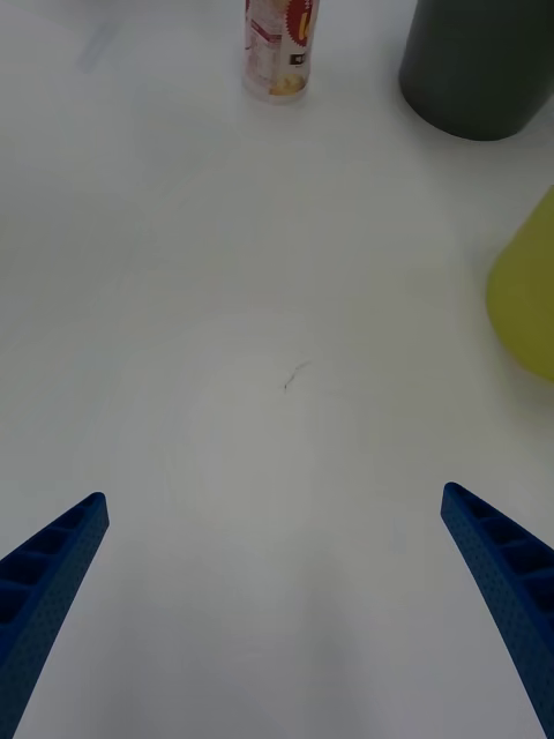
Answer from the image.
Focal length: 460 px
Looking at this photo, is the spot at pixel (356, 140) or the spot at pixel (396, 292) farther from where the picture was taken? I think the spot at pixel (356, 140).
Not the pixel distance, the real one: how far is the spot at pixel (67, 164) from the spot at pixel (472, 505)? 16.3 inches
i need the depth for the spot at pixel (472, 505) Around 6.0 inches.
is the spot at pixel (147, 189) nearer to camera compared to the spot at pixel (362, 58)
Reply YES or NO. YES
If I'm looking through this camera, how far away is the spot at pixel (67, 164)? That's 15.5 inches.
What's the camera's distance to the spot at pixel (162, 532)? The depth is 11.5 inches.
